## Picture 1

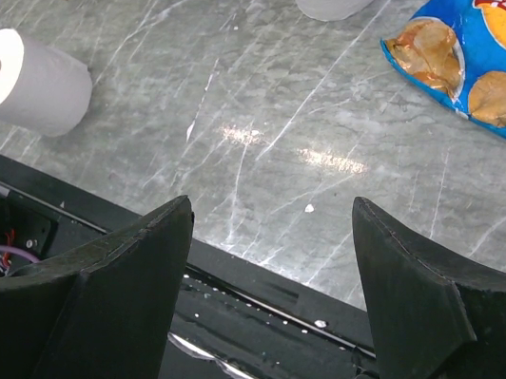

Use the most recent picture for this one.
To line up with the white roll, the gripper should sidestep left.
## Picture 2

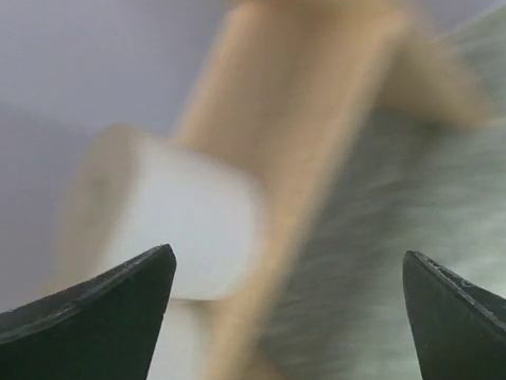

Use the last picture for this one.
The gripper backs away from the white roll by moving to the right.
